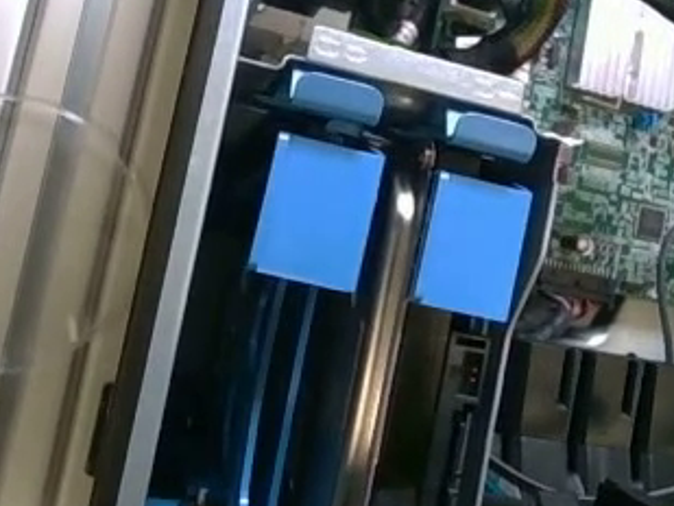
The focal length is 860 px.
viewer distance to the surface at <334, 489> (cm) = 17.2
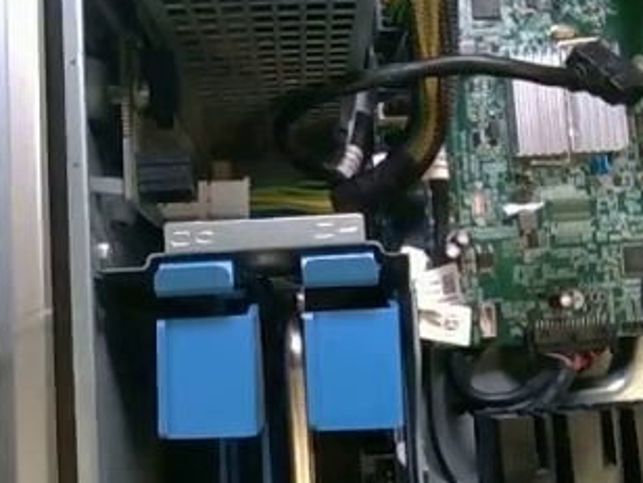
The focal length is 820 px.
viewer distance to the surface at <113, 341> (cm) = 17.9
